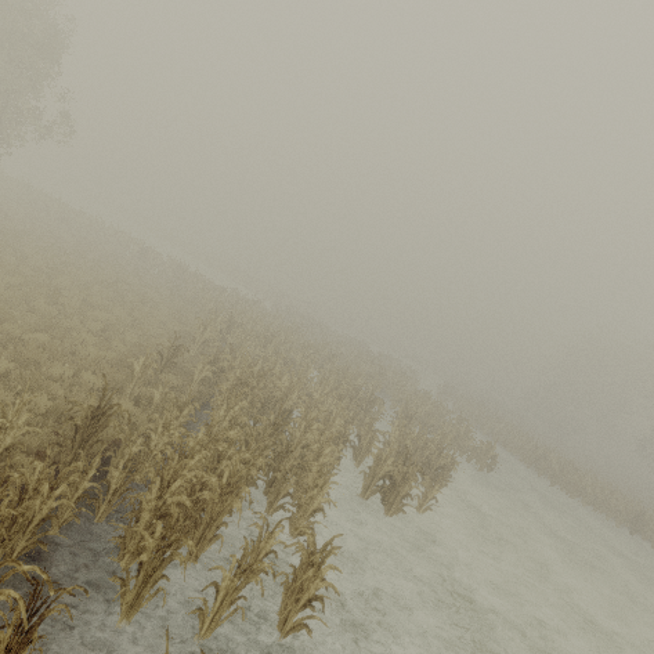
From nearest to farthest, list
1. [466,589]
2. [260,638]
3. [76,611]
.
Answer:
[76,611]
[260,638]
[466,589]

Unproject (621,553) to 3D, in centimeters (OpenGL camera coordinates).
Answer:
(1414, -1073, -2220)

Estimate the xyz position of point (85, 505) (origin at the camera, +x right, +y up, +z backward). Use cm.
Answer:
(-397, -288, -763)

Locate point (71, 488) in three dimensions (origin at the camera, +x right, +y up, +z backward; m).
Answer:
(-3.75, -2.33, -6.80)

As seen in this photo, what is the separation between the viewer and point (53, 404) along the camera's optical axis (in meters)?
9.04

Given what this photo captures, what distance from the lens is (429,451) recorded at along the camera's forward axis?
706 inches

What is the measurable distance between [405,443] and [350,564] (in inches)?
260

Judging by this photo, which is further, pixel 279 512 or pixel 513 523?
pixel 513 523

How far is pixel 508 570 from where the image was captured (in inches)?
555

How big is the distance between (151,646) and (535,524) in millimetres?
18312

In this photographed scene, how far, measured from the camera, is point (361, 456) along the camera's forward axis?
15476 mm

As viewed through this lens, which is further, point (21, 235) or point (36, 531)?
point (21, 235)

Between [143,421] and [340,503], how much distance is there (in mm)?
5854

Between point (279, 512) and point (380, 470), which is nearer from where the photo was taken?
point (279, 512)

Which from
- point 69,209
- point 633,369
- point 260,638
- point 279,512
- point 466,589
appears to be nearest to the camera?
point 260,638

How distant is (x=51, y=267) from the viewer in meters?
18.9

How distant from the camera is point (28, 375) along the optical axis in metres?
9.37

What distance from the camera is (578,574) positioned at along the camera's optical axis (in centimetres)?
1671

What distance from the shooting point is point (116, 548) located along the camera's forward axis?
7183mm
